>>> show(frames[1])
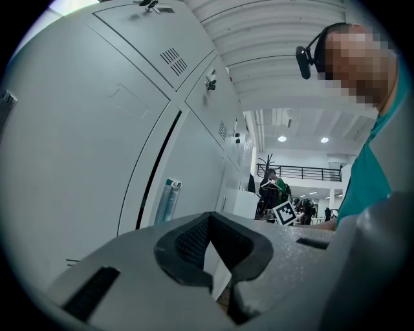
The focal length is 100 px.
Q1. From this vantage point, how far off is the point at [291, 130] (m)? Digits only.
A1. 3.96

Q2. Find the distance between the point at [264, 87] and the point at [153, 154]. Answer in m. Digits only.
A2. 1.92

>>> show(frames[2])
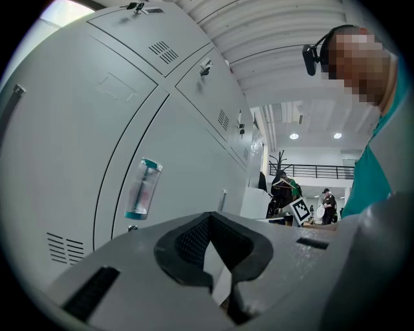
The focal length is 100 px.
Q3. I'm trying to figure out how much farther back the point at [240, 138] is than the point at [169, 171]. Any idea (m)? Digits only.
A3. 0.30

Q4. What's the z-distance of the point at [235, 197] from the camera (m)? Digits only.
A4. 0.47

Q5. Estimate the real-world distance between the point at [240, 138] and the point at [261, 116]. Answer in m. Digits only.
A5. 4.56

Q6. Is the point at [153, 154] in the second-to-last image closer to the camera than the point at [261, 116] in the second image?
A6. Yep

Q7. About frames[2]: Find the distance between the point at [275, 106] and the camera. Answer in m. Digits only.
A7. 3.37

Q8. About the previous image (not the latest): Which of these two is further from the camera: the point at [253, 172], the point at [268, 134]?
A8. point at [253, 172]

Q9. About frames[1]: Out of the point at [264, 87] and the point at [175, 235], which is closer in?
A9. point at [175, 235]

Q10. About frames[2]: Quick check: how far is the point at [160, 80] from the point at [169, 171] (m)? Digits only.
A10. 0.20

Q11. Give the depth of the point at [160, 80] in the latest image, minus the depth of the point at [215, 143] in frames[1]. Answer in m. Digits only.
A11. -0.18

